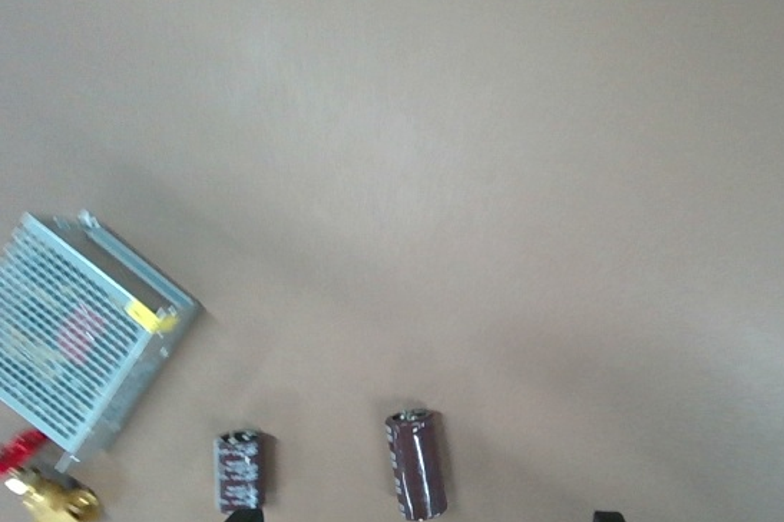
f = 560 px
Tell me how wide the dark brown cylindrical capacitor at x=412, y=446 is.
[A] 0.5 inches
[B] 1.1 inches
[B] 1.1 inches

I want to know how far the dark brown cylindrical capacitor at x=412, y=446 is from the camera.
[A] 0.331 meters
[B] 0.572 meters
[A] 0.331 meters

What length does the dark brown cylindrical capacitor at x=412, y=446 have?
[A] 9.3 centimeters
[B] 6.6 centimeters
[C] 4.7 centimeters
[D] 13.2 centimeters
[B] 6.6 centimeters

